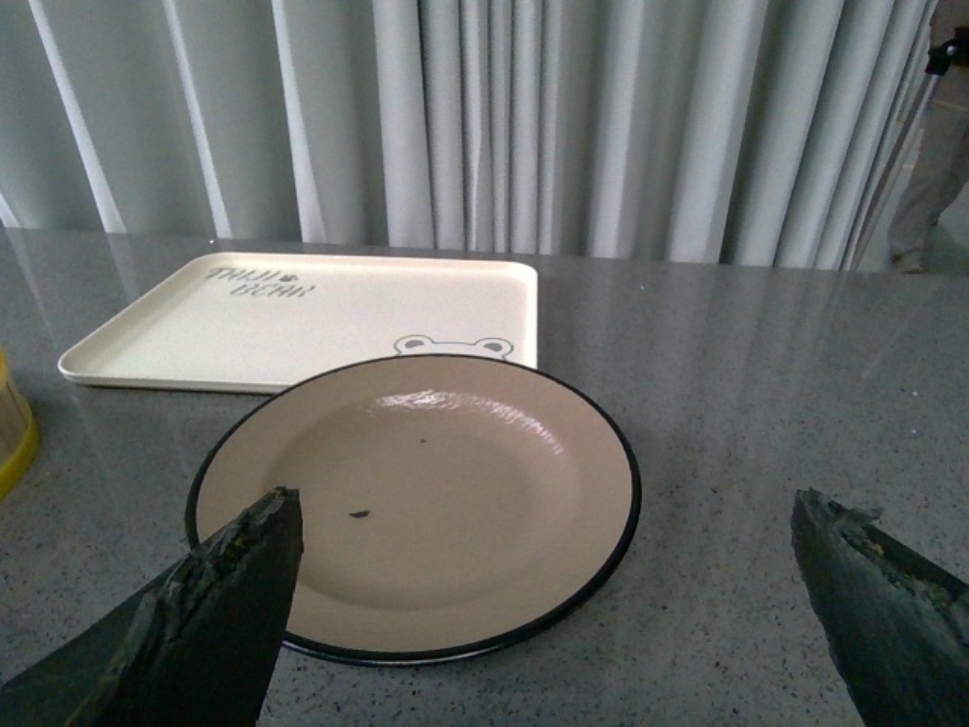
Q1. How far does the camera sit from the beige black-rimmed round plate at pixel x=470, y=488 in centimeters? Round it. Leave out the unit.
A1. 34

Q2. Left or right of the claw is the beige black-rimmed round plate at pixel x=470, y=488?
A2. left

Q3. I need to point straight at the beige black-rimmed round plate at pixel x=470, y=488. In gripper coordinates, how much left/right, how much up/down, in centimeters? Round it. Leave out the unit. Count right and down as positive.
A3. -2, 16

